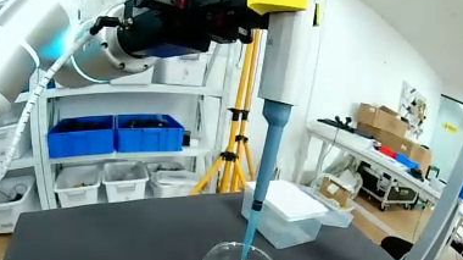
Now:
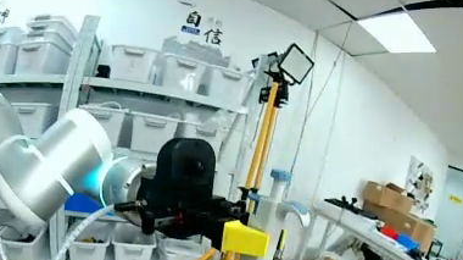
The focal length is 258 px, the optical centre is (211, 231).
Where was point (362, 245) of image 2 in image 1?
[359, 166]
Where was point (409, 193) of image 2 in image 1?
[403, 117]
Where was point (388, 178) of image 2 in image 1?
[380, 101]
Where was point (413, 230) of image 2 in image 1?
[410, 152]
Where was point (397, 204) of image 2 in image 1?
[392, 127]
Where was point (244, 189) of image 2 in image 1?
[234, 109]
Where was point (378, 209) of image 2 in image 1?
[373, 130]
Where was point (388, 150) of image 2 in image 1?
[378, 74]
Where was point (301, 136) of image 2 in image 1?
hidden
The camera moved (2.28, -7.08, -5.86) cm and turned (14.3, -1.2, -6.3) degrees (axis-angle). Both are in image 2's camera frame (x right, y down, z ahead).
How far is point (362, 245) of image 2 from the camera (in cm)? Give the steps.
Match in image 1: (359, 166)
Lens distortion: too large to triangulate
Estimated depth ≈ 292.9 cm
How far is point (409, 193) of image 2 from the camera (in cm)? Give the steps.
Match in image 1: (403, 117)
Lens distortion: too large to triangulate
Estimated depth ≈ 333.5 cm
